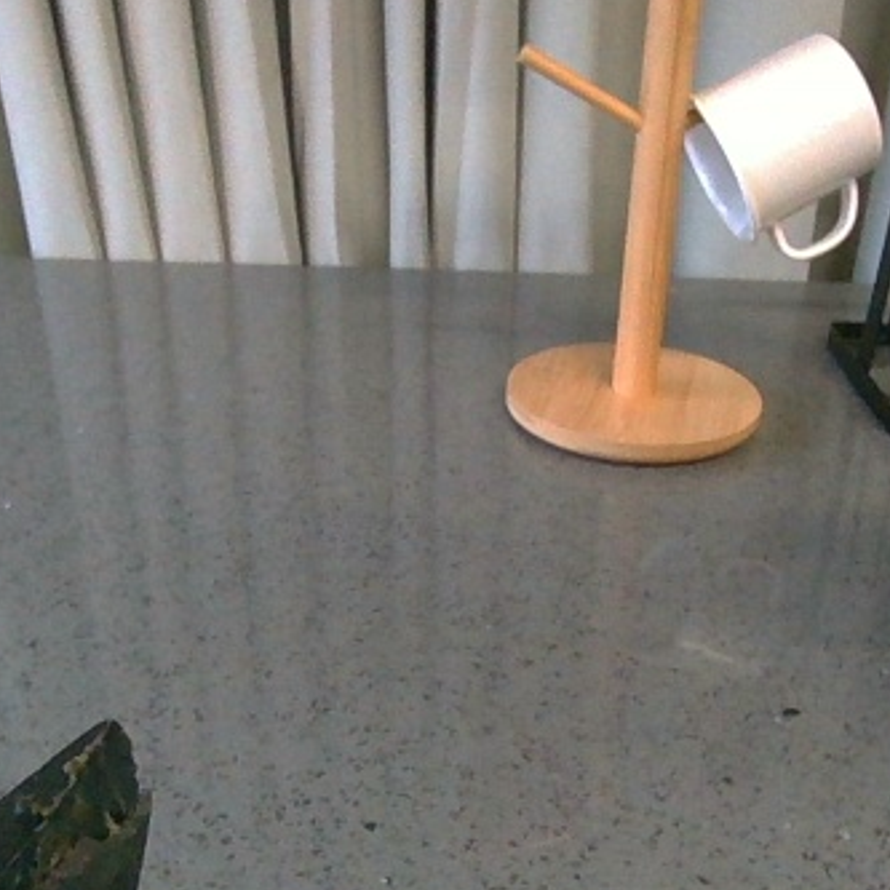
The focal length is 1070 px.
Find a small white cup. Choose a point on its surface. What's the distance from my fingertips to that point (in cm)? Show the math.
Where the fingertips would meet: pixel (563, 738), depth ≈ 10.2 cm
Small white cup: pixel (784, 140), depth ≈ 45.2 cm
Ahead = object depth - fingertip depth = 45.2 - 10.2 = 35.0 cm
Right of the fingertips ≈ 12.5 cm
Down from the fingertips ≈ -18.0 cm
Distance = sqrt(ahead^2 + right^2 + down^2) = sqrt(35.0^2 + 12.5^2 + (-18.0)^2) = 41.3 cm
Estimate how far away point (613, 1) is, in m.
0.646
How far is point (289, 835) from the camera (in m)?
0.287
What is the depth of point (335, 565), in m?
0.409
